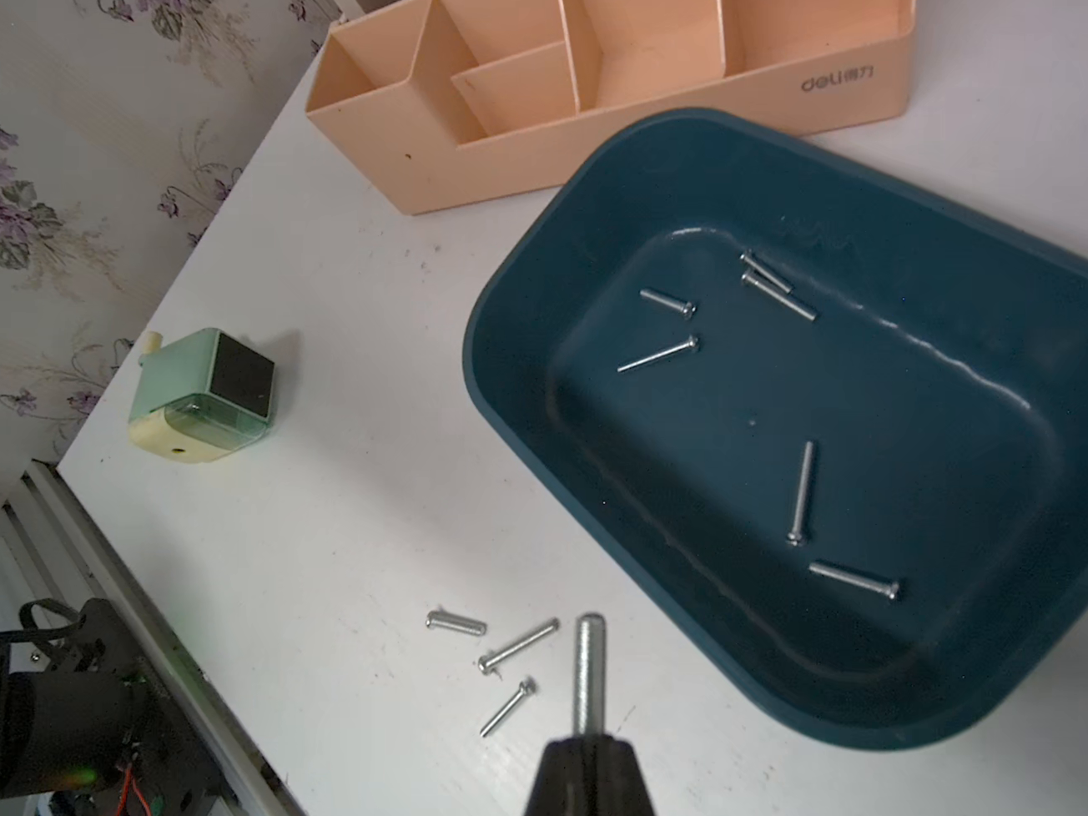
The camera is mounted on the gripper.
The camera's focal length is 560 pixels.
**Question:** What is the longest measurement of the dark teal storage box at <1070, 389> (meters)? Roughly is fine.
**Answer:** 0.25 meters.

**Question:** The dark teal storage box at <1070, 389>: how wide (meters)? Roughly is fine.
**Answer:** 0.17 meters.

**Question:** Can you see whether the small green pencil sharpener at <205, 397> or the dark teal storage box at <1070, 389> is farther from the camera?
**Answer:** The small green pencil sharpener.

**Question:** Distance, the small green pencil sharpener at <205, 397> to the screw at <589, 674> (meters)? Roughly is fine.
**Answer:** 0.37 meters.

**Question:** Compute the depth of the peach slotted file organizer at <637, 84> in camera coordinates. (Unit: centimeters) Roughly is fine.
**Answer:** 32 centimeters.

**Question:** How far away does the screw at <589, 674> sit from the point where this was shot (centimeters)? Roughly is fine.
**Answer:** 10 centimeters.

